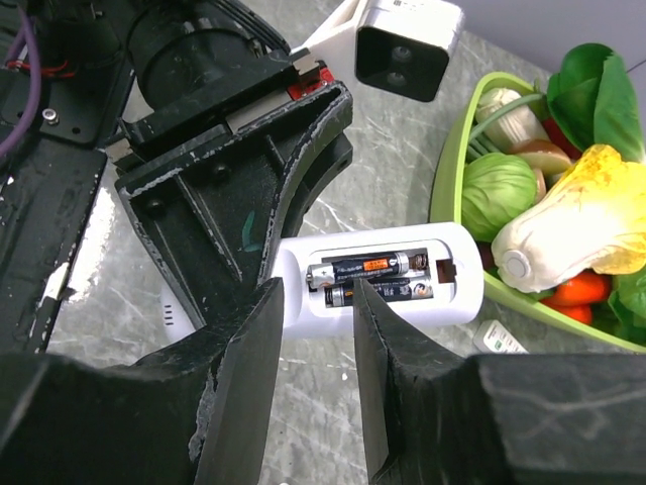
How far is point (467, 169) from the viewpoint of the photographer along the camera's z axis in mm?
445

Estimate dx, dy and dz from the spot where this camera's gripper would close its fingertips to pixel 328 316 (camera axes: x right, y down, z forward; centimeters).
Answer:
(0.4, 1.3, 1.7)

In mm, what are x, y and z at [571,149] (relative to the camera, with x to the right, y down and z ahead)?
(294, -111, 480)

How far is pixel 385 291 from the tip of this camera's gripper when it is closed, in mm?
33

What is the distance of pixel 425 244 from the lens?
0.170 meters

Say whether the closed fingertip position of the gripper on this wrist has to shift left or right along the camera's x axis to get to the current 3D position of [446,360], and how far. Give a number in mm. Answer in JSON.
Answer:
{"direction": "right", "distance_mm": 27}

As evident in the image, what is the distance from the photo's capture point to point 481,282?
0.560 feet

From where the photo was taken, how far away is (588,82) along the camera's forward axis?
0.429 metres

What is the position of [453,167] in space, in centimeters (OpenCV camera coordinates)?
(13.2, -7.8, 42.6)

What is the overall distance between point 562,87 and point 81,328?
22.09 inches

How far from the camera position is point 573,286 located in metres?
0.438

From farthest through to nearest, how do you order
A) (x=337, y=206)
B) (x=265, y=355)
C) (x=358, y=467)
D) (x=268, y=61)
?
(x=337, y=206)
(x=358, y=467)
(x=268, y=61)
(x=265, y=355)

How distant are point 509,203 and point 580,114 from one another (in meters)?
0.154

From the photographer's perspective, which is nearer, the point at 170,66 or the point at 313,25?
the point at 170,66

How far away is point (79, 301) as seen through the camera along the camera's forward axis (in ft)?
1.050

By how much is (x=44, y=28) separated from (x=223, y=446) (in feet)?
1.255

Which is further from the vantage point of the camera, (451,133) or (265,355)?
(451,133)

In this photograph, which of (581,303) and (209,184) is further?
(581,303)

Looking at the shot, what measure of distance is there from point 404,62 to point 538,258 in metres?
0.257

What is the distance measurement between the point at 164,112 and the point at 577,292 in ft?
1.503

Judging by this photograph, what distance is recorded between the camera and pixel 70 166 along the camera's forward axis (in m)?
0.340

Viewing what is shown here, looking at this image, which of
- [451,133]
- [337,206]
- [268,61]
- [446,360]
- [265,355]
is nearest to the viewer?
[446,360]

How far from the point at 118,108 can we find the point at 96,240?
0.128 m

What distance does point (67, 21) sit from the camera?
0.307m

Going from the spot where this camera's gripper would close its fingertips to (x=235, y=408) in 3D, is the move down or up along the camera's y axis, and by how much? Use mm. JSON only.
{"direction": "down", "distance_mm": 17}

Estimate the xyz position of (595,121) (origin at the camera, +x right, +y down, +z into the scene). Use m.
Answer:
(0.296, -0.133, 0.439)

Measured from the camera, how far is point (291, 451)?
35.4cm
